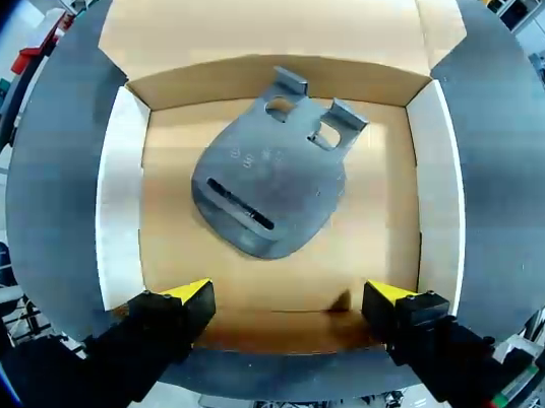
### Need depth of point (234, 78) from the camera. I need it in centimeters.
10.8

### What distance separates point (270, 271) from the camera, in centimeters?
11.6

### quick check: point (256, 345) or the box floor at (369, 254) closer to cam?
point (256, 345)

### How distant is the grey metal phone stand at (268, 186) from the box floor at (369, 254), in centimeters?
6.9

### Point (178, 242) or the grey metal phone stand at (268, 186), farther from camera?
point (178, 242)

